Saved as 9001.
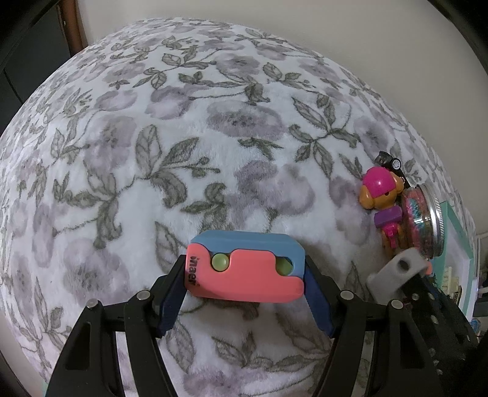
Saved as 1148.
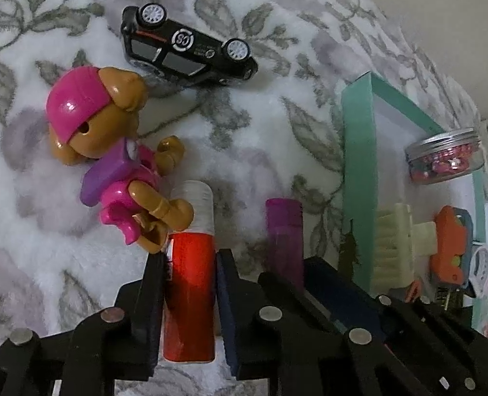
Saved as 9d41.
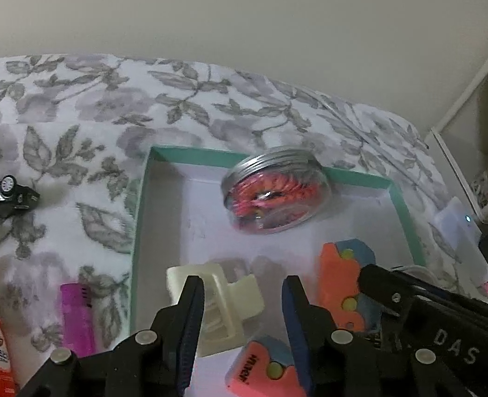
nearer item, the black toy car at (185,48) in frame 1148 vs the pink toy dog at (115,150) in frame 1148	the pink toy dog
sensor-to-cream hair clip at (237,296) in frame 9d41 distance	15.5 cm
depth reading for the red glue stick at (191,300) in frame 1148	10.7 cm
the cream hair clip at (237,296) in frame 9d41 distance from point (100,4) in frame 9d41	36.7 cm
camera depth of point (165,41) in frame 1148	12.0 cm
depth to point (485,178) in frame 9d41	54.0 cm
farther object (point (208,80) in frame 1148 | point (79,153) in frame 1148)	point (208,80) in frame 1148
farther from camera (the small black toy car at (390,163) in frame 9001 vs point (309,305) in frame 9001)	the small black toy car at (390,163) in frame 9001
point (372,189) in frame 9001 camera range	13.8 cm
